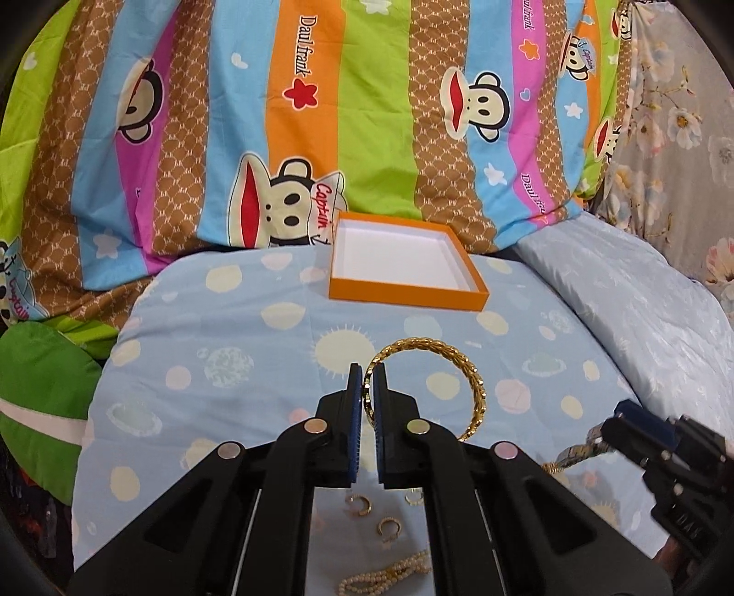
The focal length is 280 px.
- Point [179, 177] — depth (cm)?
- 40.3 cm
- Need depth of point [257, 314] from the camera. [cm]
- 30.2 cm
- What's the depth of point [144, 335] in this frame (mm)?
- 248 mm
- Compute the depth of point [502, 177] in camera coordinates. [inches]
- 21.6 in
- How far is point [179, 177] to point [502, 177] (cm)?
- 67.5 cm
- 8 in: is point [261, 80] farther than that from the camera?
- Yes
